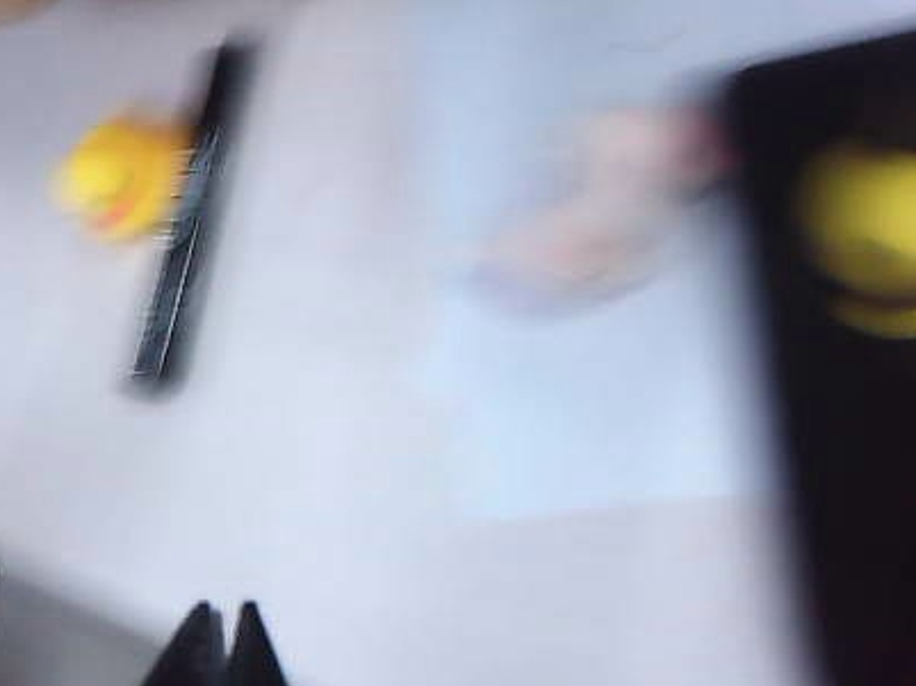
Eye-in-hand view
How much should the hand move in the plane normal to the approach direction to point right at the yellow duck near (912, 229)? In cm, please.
Shift 12.5 cm to the right and 3.1 cm down.
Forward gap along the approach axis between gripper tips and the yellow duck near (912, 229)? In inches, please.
I'd say 4.7 in.
